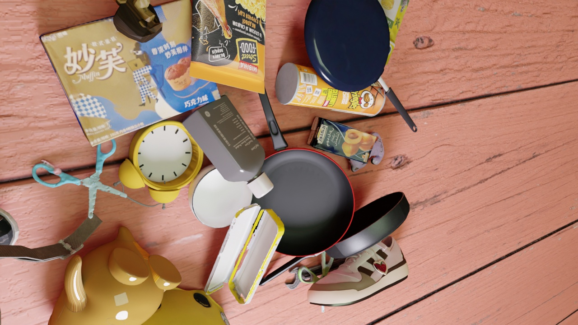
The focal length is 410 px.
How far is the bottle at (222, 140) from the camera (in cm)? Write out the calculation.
Opposite edges: (202, 106), (266, 194)
Real size across the view ≈ 18.0 cm
Size in pixels = sqrt((266 - 202)^2 + (194 - 106)^2) = 109 px
Depth = focal length * real size / size in pixels = 410 * 18.0 / 109 = 67.7 cm
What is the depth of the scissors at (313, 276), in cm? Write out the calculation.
Opposite edges: (299, 280), (333, 258)
Real size across the view ≈ 9.3 cm
Size in pixels = sqrt((333 - 299)^2 + (280 - 258)^2) = 40 px
Depth = focal length * real size / size in pixels = 410 * 9.3 / 40 = 95.3 cm
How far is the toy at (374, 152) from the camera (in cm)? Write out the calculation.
Opposite edges: (380, 137), (351, 171)
Real size across the view ≈ 9.9 cm
Size in pixels = sqrt((380 - 351)^2 + (171 - 137)^2) = 45 px
Depth = focal length * real size / size in pixels = 410 * 9.9 / 45 = 90.2 cm
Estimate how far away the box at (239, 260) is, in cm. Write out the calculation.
Opposite edges: (252, 204), (209, 294)
Real size across the view ≈ 18.3 cm
Size in pixels = sqrt((252 - 209)^2 + (294 - 204)^2) = 100 px
Depth = focal length * real size / size in pixels = 410 * 18.3 / 100 = 75.0 cm
